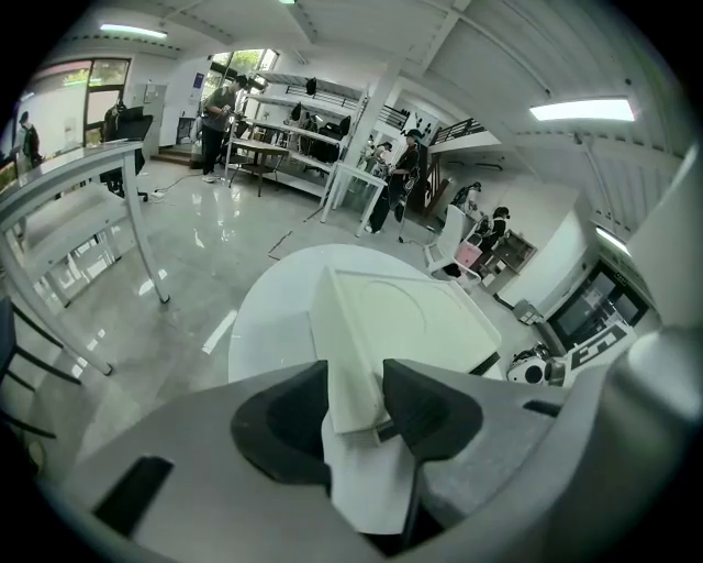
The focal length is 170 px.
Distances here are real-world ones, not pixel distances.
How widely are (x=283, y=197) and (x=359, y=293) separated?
266.8 centimetres

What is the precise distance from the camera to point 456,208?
3.691 ft

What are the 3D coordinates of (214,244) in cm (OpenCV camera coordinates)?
(-115.0, -29.5, 113.0)

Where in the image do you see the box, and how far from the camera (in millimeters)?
[413, 320], 170 millimeters

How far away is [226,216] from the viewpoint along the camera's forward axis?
1444mm

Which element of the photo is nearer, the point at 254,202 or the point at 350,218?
the point at 254,202

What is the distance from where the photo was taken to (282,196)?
7.458 feet

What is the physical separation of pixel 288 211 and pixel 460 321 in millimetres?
2239

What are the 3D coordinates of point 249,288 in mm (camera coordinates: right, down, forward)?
(-688, 57, 1002)

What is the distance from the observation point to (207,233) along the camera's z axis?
1.174 metres

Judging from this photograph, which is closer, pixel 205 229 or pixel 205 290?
pixel 205 290

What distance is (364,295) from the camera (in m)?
0.163

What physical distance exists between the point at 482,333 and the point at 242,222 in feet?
6.386

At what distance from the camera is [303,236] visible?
168.3cm

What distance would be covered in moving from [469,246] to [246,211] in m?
2.310

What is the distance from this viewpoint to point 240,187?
203.1 centimetres

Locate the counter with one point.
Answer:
(276,320)

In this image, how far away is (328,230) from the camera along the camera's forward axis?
2.001 metres

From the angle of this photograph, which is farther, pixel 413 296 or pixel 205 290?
pixel 205 290
